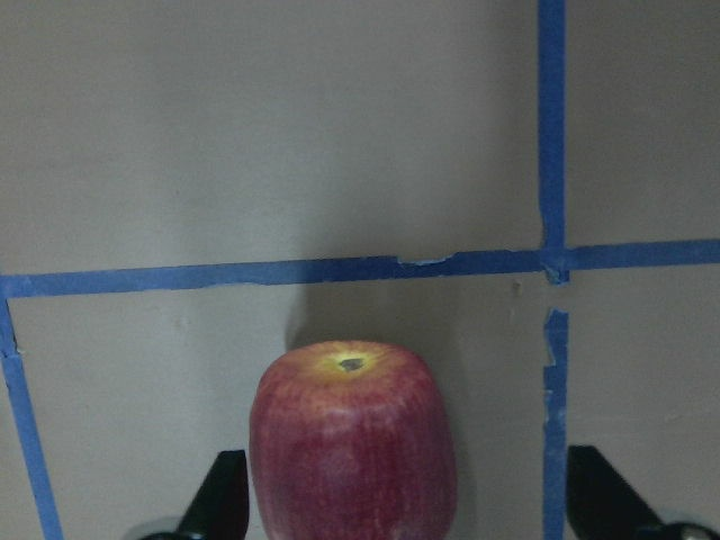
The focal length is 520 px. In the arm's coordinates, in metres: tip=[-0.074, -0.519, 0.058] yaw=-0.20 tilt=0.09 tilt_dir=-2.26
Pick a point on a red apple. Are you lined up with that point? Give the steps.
Red apple: at (353, 460)
Where the gripper would land: (403, 457)
Gap right in the image: about -0.015 m
Gap up in the image: about 0.001 m
Image right, in the arm's axes = (cos(yaw), sin(yaw)) = (cos(-0.20), sin(-0.20)) = (0.980, -0.199)
Image up, in the arm's axes = (-sin(yaw), cos(yaw)) = (0.199, 0.980)
Move = gap right * image right + gap up * image up = -0.015 * (0.980, -0.199) + 0.001 * (0.199, 0.980) = (-0.015, 0.004) m
Target = tip + move = (-0.074, -0.519) + (-0.015, 0.004) = (-0.089, -0.515) m
Length of the move = sqrt((-0.015)^2 + 0.004^2) = 0.016 m
Lined up (within 0.02 m)? 0.016 < 0.02, so yes
